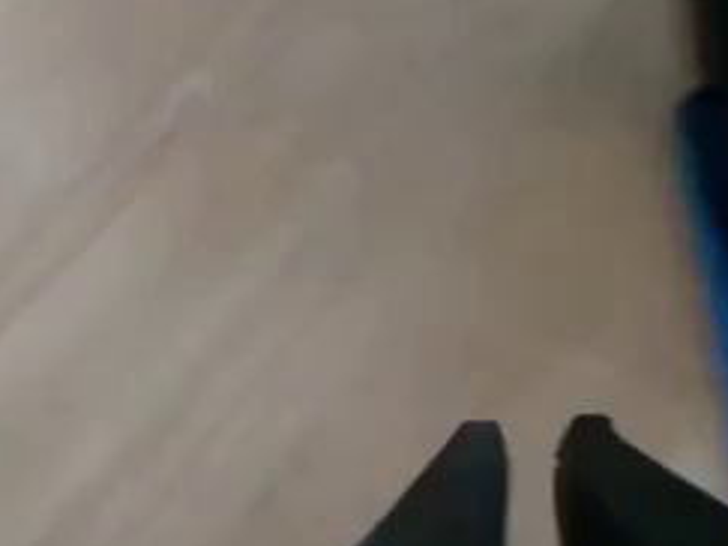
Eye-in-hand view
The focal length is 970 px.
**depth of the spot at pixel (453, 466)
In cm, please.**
9 cm

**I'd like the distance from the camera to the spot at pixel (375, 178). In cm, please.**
16 cm

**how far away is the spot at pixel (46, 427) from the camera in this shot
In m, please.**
0.14 m

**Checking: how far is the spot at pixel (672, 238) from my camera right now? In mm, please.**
156 mm

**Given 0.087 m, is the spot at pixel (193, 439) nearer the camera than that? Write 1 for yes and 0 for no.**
0

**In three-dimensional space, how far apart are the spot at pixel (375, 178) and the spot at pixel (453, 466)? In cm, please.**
8 cm

